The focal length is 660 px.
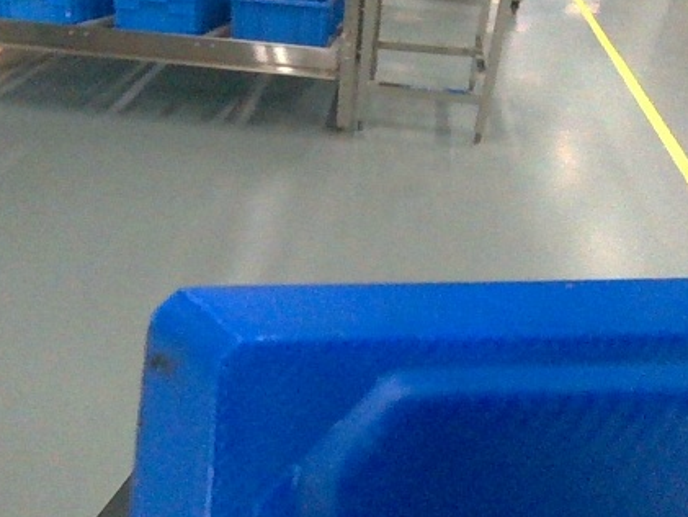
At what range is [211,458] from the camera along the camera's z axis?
0.229 feet

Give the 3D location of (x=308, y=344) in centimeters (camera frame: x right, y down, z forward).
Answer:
(-0.4, 1.0, 7.4)

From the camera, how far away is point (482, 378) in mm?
57

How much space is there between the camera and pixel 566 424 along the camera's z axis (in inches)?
2.20

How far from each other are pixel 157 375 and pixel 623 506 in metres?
0.055

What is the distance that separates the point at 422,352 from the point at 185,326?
0.093 feet

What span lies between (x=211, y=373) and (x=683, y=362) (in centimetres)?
5.6

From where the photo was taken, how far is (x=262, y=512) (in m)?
0.067

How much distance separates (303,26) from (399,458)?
2388mm

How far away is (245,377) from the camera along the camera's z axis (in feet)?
0.239

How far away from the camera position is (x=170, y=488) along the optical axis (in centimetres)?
7.4

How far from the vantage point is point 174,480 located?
7.5 cm

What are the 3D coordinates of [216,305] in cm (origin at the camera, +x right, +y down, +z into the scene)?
(-1.6, 0.6, 8.1)

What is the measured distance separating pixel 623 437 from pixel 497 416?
11 millimetres

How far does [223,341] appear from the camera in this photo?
0.074 meters

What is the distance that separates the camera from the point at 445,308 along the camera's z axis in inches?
3.27

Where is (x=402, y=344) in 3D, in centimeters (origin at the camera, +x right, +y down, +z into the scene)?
(0.7, 1.0, 7.6)
